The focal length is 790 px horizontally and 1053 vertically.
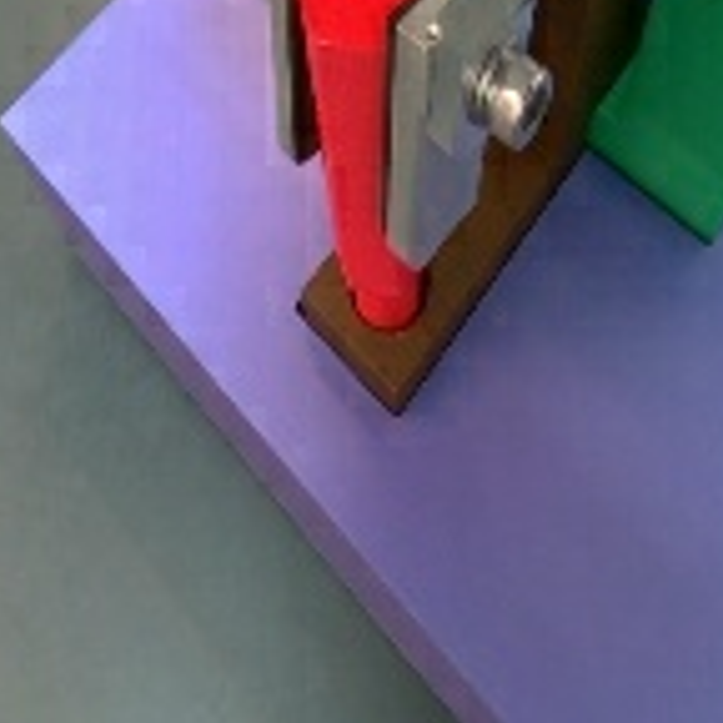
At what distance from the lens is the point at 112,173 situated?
21.0 centimetres

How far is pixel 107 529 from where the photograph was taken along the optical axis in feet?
0.769

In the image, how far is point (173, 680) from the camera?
0.219 metres

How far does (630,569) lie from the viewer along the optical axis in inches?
6.63

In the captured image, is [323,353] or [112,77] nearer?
[323,353]

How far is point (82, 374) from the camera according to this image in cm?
25.1

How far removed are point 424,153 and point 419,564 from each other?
7.1 centimetres

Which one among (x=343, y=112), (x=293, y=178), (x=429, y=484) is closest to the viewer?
(x=343, y=112)

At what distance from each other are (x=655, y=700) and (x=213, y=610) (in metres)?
0.120

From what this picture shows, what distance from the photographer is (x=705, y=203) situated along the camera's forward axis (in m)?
0.184

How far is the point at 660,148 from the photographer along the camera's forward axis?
0.185m

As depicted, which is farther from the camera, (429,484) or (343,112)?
(429,484)

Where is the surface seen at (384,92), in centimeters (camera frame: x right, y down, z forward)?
(0.4, -3.5, 13.3)

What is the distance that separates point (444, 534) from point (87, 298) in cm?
14.8

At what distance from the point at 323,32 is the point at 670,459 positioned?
0.105m

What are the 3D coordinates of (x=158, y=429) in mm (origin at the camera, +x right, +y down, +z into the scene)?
(-64, 16, 244)

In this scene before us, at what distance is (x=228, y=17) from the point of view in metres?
0.225

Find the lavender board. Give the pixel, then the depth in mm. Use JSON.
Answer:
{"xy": [660, 539], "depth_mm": 170}
